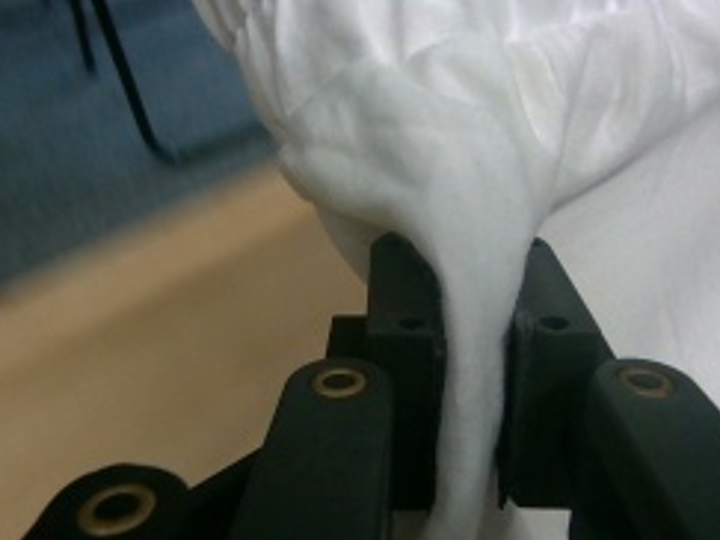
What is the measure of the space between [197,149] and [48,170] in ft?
0.94

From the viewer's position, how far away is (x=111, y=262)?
13.17 inches

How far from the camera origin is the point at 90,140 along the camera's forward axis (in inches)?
52.90

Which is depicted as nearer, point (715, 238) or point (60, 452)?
point (715, 238)

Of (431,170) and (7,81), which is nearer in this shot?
(431,170)

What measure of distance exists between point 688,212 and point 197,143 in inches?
50.43

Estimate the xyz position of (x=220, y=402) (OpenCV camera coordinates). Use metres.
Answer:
(-0.060, 0.057, 0.283)

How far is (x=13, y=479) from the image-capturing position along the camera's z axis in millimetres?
263

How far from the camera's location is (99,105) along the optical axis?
1.42m

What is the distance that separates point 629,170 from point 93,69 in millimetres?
1581

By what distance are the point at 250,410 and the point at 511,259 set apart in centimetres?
21.3

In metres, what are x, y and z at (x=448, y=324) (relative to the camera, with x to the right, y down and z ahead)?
(0.012, 0.007, 0.083)

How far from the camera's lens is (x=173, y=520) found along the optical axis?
0.190ft

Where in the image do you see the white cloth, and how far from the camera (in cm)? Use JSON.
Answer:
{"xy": [594, 40], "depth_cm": 13.8}

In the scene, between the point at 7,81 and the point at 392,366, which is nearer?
the point at 392,366

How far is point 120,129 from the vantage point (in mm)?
1369

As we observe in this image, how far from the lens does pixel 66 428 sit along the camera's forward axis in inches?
10.90

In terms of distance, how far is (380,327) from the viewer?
0.08 meters
